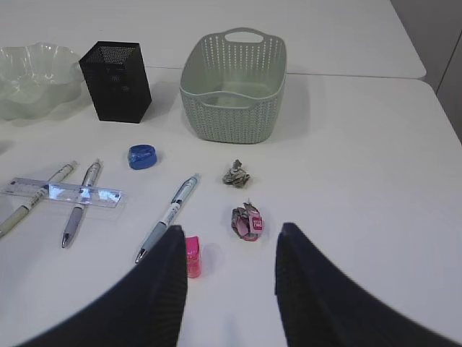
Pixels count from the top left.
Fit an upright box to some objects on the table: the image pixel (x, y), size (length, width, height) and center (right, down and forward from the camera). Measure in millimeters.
crumpled pink wrapper: [247, 222]; [40, 31, 30]; [19, 60, 424] mm
crumpled gray paper: [236, 176]; [36, 31, 18]; [11, 3, 490] mm

